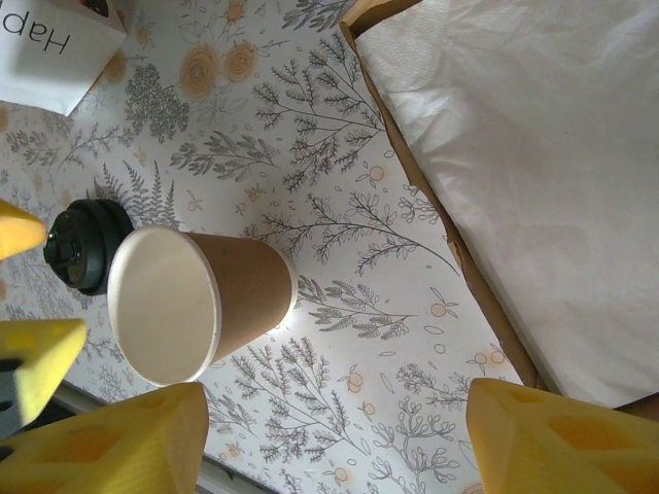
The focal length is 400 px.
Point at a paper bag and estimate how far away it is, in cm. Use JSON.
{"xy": [58, 43], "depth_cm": 32.1}
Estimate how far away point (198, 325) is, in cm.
24.0
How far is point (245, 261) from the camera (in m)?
0.231
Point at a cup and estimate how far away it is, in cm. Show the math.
Location: (193, 295)
Edge pixels: (116, 336), (261, 241)
Size in the image = √((261 − 116)² + (336 − 241)²) = 173 px
True size ≈ 10.3 cm
Distance = focal length × true size / size in the image = 400 × 10.3 / 173 = 23.8 cm
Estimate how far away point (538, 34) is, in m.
0.173
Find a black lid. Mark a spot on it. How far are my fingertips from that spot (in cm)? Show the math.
Where the fingertips would meet: pixel (337, 399), depth ≈ 9.3 cm
Black lid: pixel (85, 236), depth ≈ 34.0 cm
Forward = object depth − fingertip depth = 34.0 − 9.3 = 24.7 cm
Right of the fingertips ≈ -21.1 cm
Down from the fingertips ≈ -4.5 cm
Distance = √(forward² + right² + down²) = √(24.7² + (-21.1)² + (-4.5)²) = 32.8 cm
